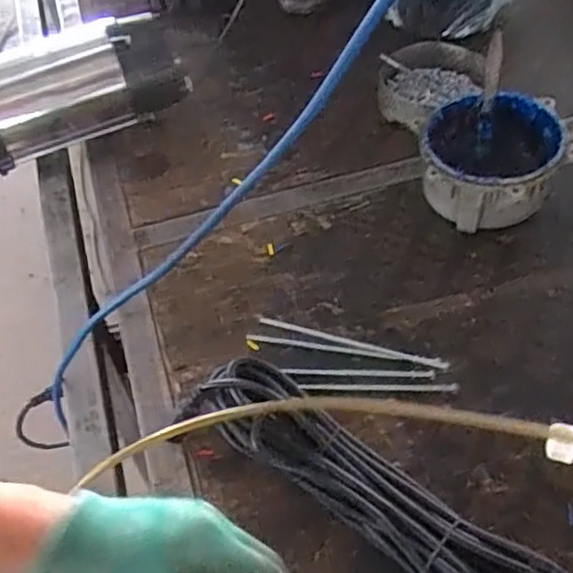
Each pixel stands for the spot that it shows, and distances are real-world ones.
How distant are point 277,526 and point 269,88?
2.037 feet

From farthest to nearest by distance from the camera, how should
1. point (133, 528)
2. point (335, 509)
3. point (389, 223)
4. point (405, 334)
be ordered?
1. point (389, 223)
2. point (405, 334)
3. point (335, 509)
4. point (133, 528)

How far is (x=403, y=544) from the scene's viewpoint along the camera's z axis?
51.0cm

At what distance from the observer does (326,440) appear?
0.551 metres

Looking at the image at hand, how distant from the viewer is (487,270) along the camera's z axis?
0.720 m

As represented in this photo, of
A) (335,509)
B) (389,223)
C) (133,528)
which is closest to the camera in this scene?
(133,528)

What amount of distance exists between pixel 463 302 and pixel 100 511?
0.452 m

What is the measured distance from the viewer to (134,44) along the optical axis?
2.725 ft

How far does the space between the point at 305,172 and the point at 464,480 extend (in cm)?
41.8

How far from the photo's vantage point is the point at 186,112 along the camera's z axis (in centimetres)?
88.4

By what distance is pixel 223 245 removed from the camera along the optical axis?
75.0 centimetres

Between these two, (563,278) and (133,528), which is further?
(563,278)

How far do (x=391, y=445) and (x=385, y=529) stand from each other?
0.098 metres

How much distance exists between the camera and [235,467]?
58.5 centimetres

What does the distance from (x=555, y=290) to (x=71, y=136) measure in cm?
59.7

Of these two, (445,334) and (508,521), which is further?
(445,334)

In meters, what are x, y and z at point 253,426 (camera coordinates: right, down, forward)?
(-0.028, 0.119, 0.556)

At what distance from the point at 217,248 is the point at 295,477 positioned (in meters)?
0.299

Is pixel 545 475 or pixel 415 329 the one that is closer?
pixel 545 475

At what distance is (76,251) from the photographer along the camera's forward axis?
0.770 meters

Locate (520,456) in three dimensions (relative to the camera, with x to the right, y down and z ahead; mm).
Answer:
(206, 151, 588)

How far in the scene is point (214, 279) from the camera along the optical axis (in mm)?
721

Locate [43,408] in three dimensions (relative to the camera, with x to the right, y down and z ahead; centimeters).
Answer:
(-32.8, 16.5, 87.5)
